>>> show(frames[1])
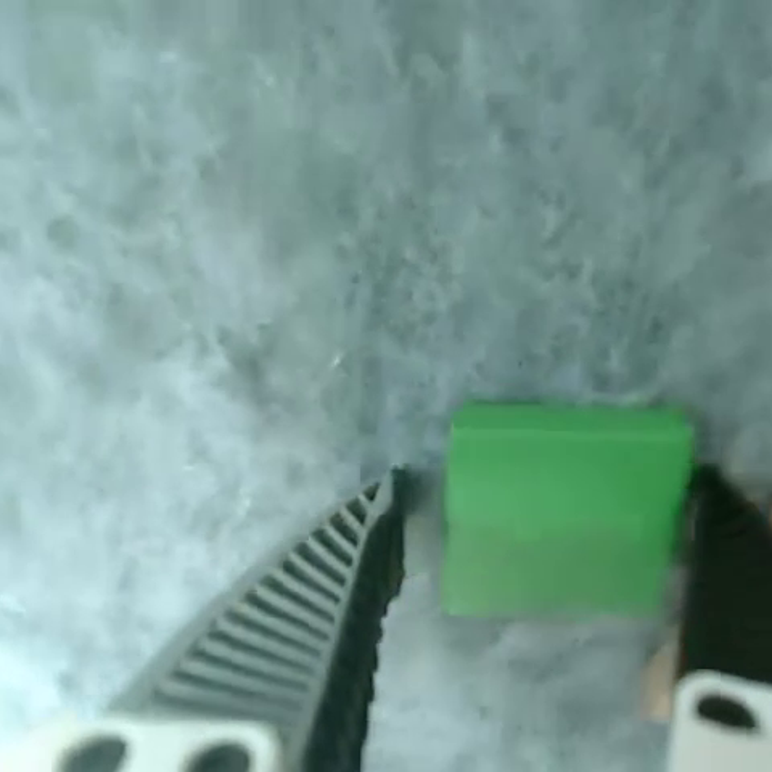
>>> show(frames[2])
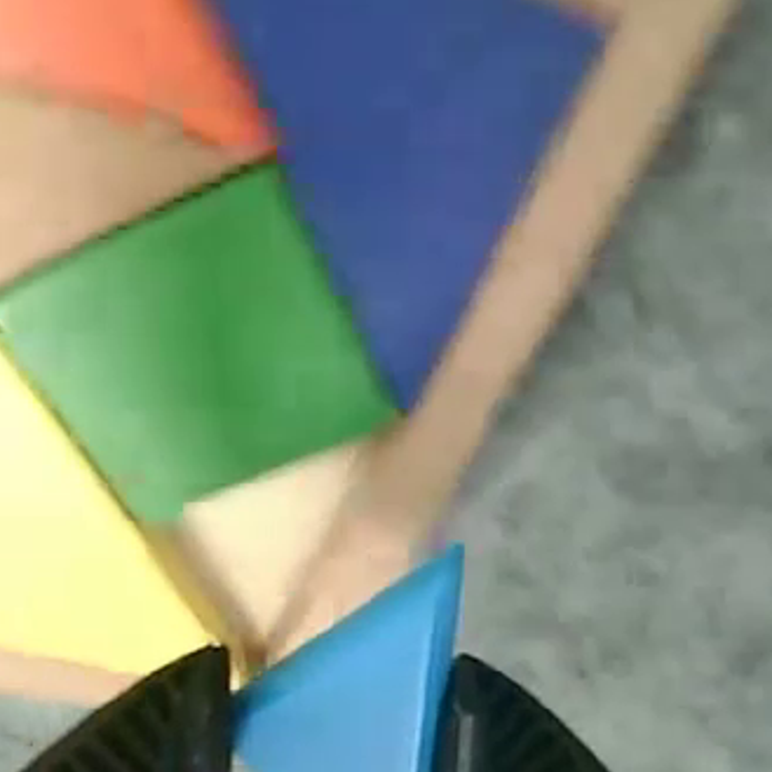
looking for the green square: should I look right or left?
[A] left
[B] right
A

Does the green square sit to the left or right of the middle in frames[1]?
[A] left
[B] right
B

